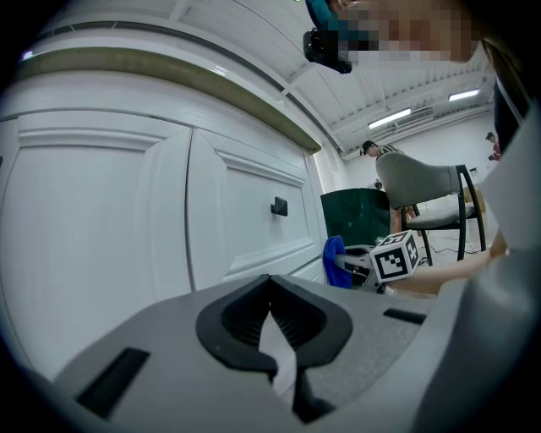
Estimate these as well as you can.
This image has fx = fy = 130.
[request] camera to the surface at (x=189, y=228) distance pls
I need it in centimetres.
[reply] About 12 centimetres
[request] Find the depth of the surface at (x=164, y=202). I need it in centimetres.
[reply] About 10 centimetres
[request] I'm checking: the surface at (x=352, y=237) further than 40 centimetres from the camera?
[reply] Yes
[request] Please report the distance between the lens and the surface at (x=246, y=267). I need it in centimetres.
[reply] About 16 centimetres
